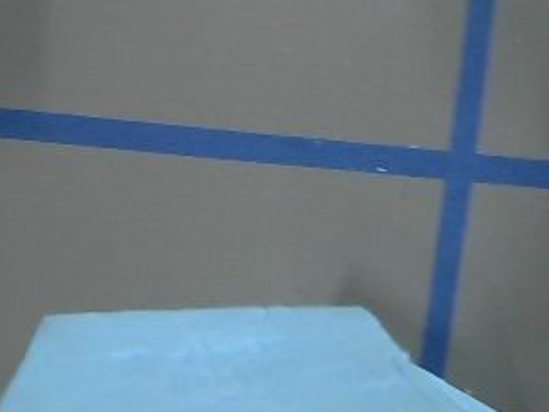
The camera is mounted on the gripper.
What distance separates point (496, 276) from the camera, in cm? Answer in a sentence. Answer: The camera sees point (496, 276) at a depth of 33.6 cm.
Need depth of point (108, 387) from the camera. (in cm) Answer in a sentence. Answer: Looking through the camera, point (108, 387) is about 10.3 cm away.
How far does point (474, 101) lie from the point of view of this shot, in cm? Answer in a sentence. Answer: The distance from the camera to point (474, 101) is 32.4 cm.
